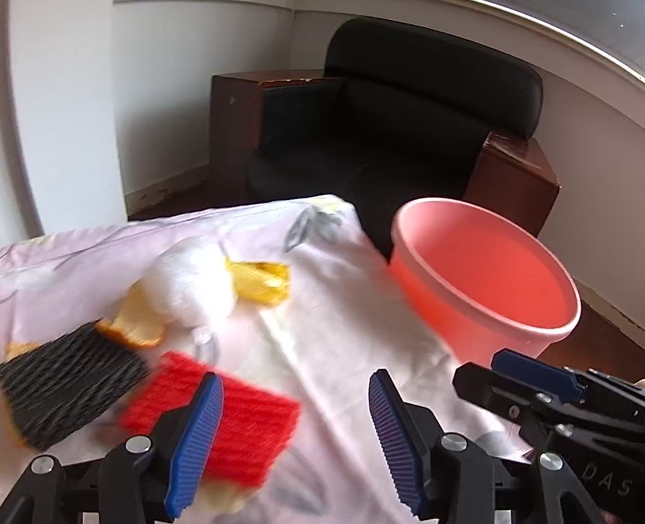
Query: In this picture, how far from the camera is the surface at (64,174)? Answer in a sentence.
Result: The surface at (64,174) is at a depth of 68.9 centimetres.
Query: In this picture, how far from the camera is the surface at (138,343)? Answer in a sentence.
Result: The surface at (138,343) is at a depth of 19.4 centimetres.
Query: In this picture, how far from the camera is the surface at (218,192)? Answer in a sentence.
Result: The surface at (218,192) is at a depth of 102.8 centimetres.
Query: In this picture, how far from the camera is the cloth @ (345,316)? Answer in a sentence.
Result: The cloth @ (345,316) is at a depth of 27.3 centimetres.
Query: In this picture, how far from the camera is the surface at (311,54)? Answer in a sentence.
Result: The surface at (311,54) is at a depth of 145.3 centimetres.
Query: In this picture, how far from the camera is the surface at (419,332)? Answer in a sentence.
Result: The surface at (419,332) is at a depth of 25.6 centimetres.
